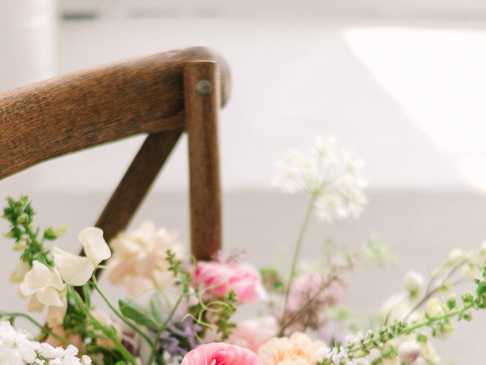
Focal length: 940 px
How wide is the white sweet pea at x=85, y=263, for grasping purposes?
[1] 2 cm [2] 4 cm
2
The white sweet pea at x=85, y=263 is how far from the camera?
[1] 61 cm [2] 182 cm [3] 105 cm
1
